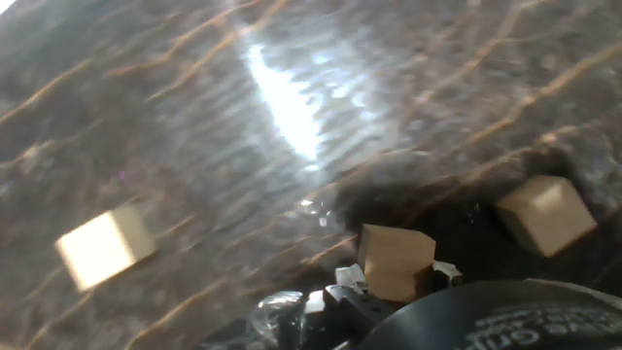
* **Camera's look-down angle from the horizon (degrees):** 87 degrees
